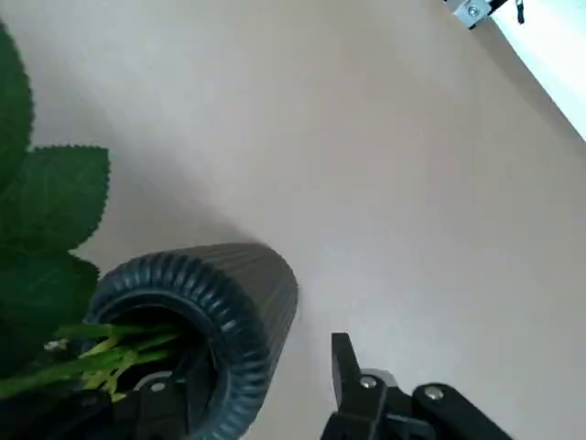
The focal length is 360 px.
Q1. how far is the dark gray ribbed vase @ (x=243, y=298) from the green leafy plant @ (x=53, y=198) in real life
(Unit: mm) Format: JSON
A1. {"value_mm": 82}

